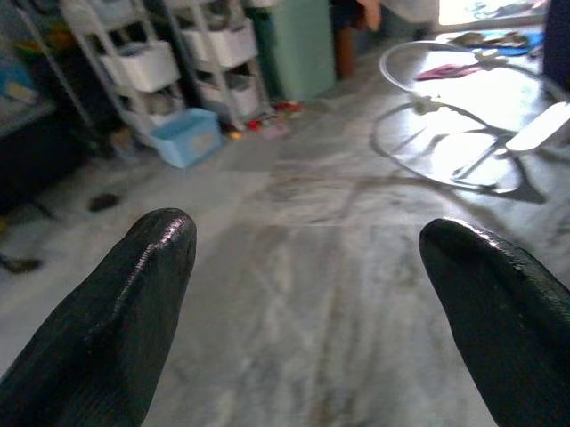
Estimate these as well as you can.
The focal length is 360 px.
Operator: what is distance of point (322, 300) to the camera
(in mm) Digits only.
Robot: 959
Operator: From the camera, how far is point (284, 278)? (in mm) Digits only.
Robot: 1042
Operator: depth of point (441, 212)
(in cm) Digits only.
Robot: 112.2
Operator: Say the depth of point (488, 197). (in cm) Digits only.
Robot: 112.7
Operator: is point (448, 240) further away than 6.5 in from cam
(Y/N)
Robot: N.
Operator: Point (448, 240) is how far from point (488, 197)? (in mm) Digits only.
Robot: 1189
